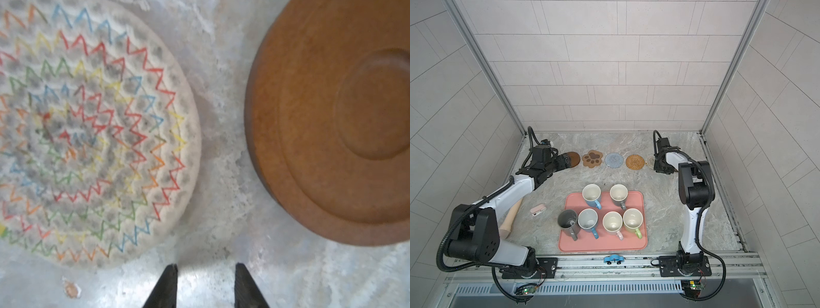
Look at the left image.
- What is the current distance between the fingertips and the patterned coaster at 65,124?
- 8.5 cm
